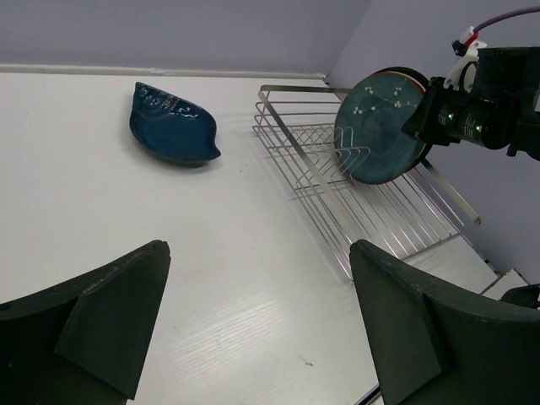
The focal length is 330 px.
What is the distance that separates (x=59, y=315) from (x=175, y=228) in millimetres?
421

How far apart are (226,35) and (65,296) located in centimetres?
78.6

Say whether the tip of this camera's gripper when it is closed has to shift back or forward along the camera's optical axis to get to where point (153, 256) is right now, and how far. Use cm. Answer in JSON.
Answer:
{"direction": "back", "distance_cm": 2.1}

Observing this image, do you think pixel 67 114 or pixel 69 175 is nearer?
pixel 69 175

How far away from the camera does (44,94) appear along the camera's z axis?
0.545 metres

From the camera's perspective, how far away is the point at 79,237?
0.421 meters

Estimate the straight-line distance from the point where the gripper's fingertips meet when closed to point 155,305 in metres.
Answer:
0.050

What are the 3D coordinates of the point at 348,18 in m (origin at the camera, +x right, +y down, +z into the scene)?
(0.208, -0.515, 0.890)

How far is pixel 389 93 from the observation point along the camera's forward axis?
63.2 centimetres

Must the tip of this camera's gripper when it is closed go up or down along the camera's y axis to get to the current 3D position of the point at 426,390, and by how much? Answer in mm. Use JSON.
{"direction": "down", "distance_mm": 28}

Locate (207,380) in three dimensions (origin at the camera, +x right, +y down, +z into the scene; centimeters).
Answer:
(-7.5, 19.9, 37.8)

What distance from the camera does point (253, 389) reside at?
39.1cm

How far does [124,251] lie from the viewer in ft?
1.421

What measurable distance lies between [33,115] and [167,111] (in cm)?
20.4

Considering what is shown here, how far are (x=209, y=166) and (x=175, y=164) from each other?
0.060m

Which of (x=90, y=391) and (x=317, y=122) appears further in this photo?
(x=317, y=122)

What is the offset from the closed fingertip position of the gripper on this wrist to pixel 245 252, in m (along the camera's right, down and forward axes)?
(-0.035, 0.053, 0.356)

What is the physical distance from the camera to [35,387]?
0.224ft

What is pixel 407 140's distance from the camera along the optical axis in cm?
62.4

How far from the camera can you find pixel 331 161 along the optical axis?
0.738 m

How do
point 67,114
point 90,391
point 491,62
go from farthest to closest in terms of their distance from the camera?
point 67,114, point 491,62, point 90,391

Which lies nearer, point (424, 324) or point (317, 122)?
point (424, 324)

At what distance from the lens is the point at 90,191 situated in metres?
0.466

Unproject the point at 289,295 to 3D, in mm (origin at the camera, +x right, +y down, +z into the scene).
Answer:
(26, 131, 489)

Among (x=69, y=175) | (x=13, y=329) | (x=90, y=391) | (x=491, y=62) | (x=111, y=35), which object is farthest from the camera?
(x=111, y=35)

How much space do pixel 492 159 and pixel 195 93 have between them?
674 millimetres
